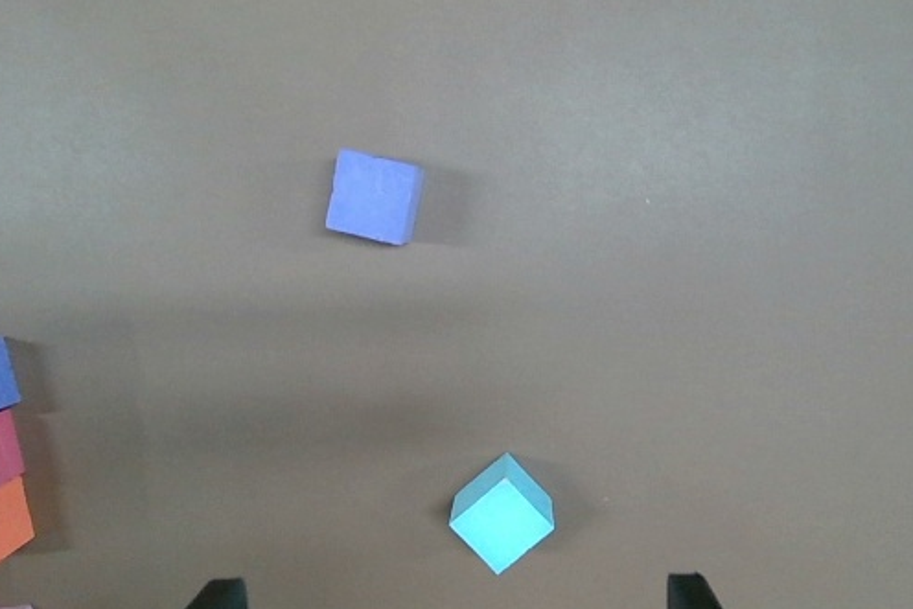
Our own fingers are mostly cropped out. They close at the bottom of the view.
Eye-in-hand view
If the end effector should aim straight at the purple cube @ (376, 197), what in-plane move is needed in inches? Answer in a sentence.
Depth aside, aligning with the purple cube @ (376, 197) needs a move of 3.2 inches to the left and 4.3 inches up.
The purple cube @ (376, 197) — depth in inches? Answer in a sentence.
Looking through the camera, the purple cube @ (376, 197) is about 20.6 inches away.
